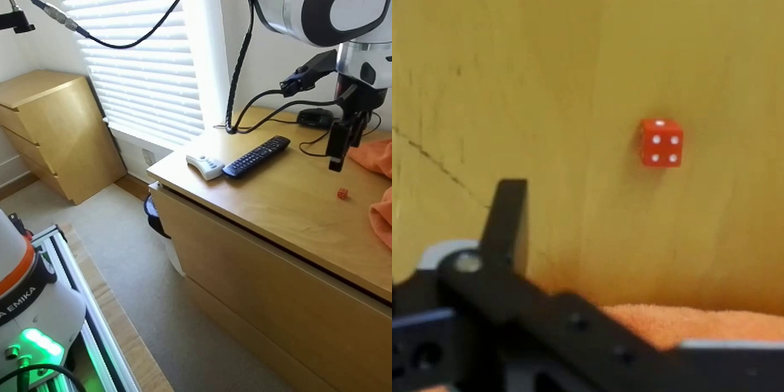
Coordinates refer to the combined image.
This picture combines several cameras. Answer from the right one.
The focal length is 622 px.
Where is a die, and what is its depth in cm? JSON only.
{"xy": [662, 143], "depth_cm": 25.1}
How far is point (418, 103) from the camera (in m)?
0.251
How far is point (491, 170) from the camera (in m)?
0.260
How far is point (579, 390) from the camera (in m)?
0.082
